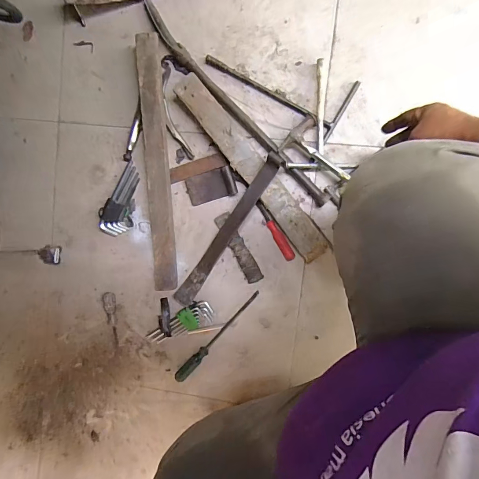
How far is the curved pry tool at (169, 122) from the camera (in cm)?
74.8
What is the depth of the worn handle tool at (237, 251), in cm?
74.2
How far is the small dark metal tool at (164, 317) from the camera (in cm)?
77.7
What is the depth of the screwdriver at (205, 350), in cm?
76.6
